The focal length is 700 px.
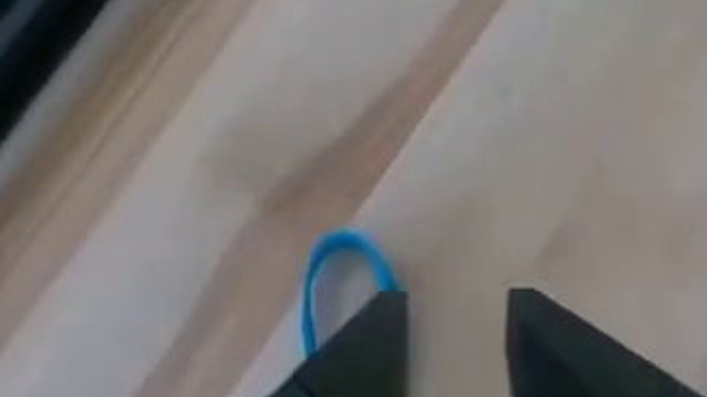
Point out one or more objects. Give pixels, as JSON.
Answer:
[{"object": "blue rubber band", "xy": [343, 275]}]

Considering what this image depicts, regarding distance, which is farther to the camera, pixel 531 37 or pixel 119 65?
pixel 119 65

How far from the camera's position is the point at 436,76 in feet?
0.59

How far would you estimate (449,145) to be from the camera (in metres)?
0.18

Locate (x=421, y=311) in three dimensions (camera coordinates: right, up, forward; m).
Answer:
(0.017, -0.027, 0.169)

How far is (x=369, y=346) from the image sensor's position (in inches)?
3.25

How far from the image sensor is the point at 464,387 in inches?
6.44

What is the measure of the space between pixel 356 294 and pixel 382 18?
0.239 ft

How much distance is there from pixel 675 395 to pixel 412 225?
10.8 centimetres

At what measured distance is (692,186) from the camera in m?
0.16

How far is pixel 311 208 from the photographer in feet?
0.59

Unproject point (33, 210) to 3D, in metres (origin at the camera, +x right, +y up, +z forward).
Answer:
(-0.086, -0.003, 0.195)

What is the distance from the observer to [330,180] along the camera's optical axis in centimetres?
18.0

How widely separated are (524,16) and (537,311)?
10.6 centimetres

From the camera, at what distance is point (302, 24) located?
19.0 cm

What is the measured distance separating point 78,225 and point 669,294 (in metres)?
0.15

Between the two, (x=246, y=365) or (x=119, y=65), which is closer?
(x=246, y=365)
